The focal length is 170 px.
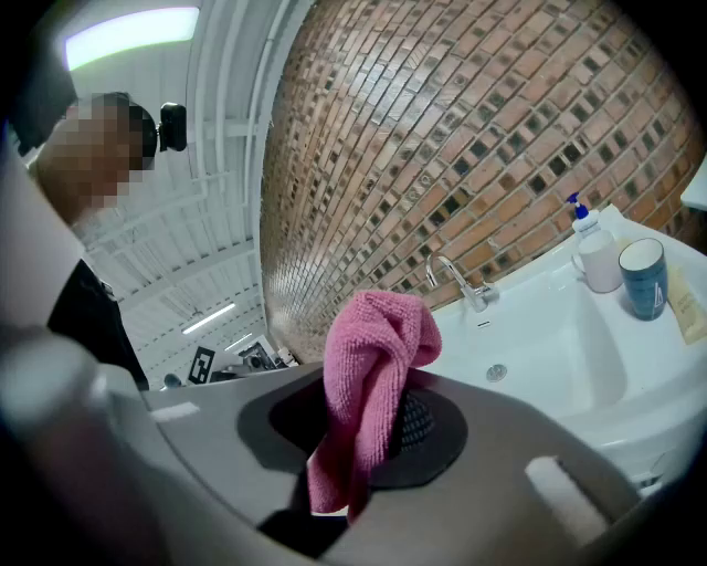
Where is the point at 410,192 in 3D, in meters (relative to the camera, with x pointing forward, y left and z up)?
(0.548, -0.200, 0.316)

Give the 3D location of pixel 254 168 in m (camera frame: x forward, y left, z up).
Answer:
(1.224, 0.913, 1.018)

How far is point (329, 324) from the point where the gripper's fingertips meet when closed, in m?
1.495

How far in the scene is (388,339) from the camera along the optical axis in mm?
69

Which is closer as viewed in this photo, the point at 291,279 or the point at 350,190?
the point at 350,190

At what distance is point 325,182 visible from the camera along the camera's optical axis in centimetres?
80.4

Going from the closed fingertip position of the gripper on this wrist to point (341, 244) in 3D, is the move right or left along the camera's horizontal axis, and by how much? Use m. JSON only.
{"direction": "left", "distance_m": 0.067}

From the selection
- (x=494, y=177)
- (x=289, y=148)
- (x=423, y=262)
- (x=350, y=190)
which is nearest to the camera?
(x=494, y=177)

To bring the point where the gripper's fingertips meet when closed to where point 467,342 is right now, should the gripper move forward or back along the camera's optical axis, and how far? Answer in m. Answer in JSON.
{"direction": "forward", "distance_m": 0.347}

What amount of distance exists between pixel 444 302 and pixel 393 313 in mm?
668

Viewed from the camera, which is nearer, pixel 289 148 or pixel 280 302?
pixel 289 148

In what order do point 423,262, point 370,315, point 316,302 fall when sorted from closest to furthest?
1. point 370,315
2. point 423,262
3. point 316,302

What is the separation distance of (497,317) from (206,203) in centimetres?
255.8

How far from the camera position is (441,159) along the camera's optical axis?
0.425m

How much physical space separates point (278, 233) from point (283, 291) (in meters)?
0.942

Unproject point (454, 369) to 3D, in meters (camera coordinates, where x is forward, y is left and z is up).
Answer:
(0.441, -0.310, -0.279)

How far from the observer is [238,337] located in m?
4.846

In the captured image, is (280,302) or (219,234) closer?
(219,234)

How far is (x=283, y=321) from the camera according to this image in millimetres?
3075

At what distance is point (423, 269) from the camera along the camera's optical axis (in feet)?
2.125

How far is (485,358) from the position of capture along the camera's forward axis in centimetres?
36.5

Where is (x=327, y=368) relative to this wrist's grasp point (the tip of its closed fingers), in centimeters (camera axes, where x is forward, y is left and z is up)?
(-3.1, 0.6, 1.0)

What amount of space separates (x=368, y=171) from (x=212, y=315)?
3.839 meters

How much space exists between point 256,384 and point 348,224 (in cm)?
83.4

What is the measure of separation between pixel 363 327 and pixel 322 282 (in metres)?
1.231

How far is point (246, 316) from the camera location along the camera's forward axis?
14.967ft

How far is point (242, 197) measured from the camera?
174.7cm
